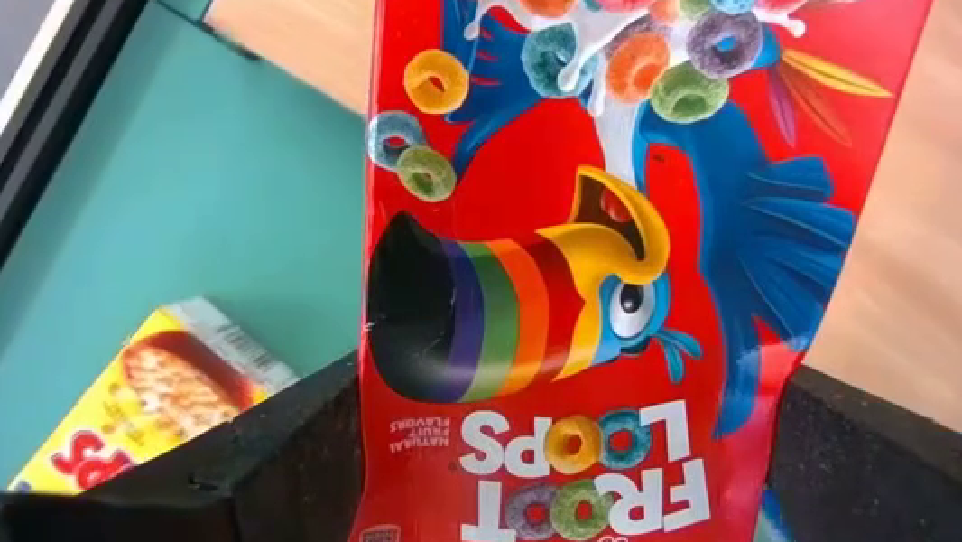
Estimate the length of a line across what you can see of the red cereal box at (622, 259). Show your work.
Physical size ≈ 6.7 cm
Edge pixels: (366, 245), (838, 271)
Size in the image = √((838 - 366)² + (271 - 245)²) = 473 px
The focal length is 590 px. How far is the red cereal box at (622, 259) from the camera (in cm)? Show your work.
Depth = focal length × physical size / size in the image = 590 × 6.7 / 473 = 8.4 cm
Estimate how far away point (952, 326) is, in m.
0.263
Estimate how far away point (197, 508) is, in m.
0.053
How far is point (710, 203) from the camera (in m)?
0.080
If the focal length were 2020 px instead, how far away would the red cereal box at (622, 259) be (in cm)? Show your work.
Depth = focal length × physical size / size in the image = 2020 × 6.7 / 473 = 28.6 cm
